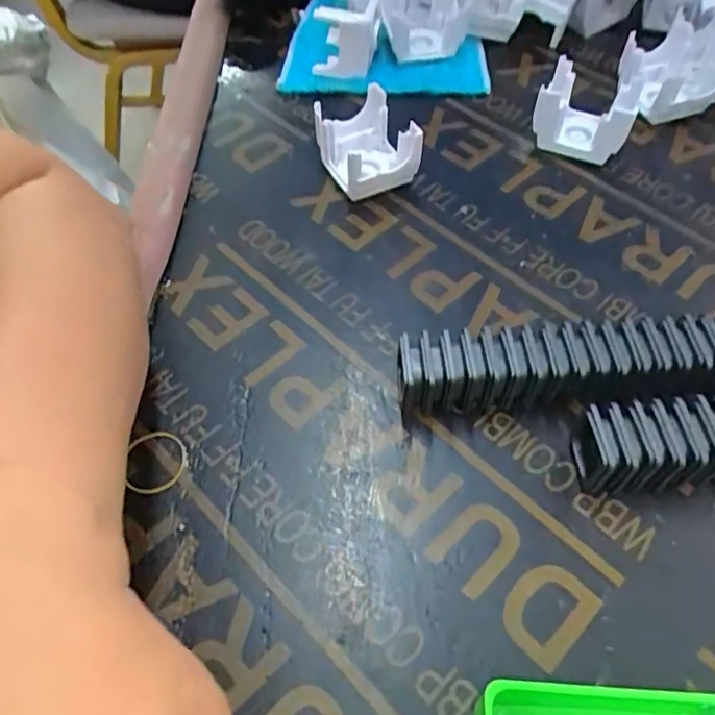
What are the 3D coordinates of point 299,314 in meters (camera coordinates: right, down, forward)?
(-0.030, -0.023, 0.322)

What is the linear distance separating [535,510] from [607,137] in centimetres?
23.8

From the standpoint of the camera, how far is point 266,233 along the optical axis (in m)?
0.353

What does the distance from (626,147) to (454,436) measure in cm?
23.3

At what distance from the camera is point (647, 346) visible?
0.273m

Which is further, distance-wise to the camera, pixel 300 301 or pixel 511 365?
pixel 300 301

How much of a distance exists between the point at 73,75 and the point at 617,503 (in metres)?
1.207

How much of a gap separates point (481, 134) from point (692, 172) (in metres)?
0.131

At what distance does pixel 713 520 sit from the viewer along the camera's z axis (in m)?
0.255

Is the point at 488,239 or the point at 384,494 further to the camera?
the point at 488,239

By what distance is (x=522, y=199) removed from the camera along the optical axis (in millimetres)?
372

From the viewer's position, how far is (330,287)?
1.085 ft

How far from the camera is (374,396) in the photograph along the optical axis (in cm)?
28.9

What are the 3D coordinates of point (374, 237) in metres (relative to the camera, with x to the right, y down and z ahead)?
(0.010, -0.069, 0.349)

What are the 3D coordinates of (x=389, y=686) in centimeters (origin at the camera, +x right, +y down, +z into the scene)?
(1.2, 11.9, 22.2)

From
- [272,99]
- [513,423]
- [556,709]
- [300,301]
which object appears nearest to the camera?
[556,709]

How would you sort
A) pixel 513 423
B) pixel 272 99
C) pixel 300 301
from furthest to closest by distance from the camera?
pixel 272 99
pixel 300 301
pixel 513 423

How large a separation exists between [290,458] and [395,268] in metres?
0.125

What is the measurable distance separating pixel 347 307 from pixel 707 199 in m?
0.227

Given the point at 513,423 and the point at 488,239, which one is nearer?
the point at 513,423

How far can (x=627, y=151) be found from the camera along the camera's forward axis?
1.263 ft

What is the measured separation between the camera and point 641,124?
0.390 m

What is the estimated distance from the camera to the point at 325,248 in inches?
13.63
